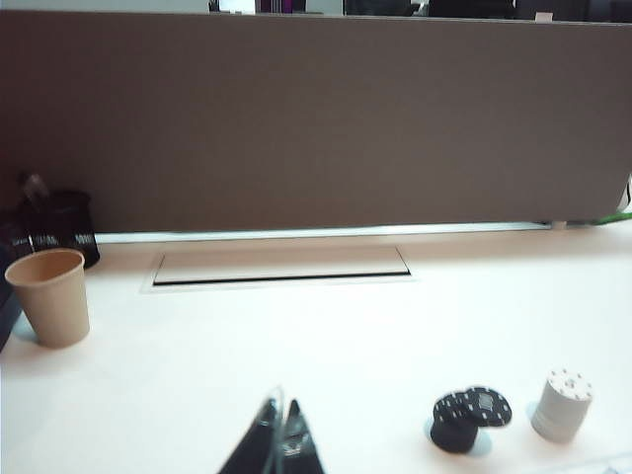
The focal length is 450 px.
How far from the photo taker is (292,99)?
649mm

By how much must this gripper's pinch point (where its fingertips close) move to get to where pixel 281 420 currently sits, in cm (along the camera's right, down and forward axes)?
(-3.1, 13.5, 33.2)

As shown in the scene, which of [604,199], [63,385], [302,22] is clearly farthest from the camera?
[604,199]

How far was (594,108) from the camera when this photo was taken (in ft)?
2.33

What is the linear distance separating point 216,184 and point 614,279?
0.62 meters

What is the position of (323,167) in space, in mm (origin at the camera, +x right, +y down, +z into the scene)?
(-2, -112, 707)

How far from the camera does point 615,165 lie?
2.514ft

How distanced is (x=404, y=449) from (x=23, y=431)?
1.127ft

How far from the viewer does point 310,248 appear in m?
0.74

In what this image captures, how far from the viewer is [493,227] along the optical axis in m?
0.82

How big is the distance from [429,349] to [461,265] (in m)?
0.22

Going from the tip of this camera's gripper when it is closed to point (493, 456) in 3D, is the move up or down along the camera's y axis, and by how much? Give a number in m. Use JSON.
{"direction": "down", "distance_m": 0.154}

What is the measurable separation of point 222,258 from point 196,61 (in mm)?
285

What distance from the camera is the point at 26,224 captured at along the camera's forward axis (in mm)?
599

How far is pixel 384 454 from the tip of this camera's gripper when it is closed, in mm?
340

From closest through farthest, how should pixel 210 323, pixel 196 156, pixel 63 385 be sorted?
pixel 63 385 → pixel 210 323 → pixel 196 156

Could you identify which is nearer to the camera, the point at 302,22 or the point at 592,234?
the point at 302,22

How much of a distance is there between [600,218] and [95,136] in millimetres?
856

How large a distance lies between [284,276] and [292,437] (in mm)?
574

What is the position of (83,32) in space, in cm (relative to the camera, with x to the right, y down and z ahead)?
(-30.8, -26.4, 57.5)

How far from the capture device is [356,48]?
625 mm

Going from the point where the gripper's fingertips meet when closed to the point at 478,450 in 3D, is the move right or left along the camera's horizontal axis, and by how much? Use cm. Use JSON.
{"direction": "right", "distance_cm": 14.6}

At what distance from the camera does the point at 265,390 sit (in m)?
0.46

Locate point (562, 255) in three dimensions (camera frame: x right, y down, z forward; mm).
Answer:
(387, 28, 734)

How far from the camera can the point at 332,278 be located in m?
0.65

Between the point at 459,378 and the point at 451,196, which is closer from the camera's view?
the point at 459,378

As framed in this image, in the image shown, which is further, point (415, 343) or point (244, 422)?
point (415, 343)
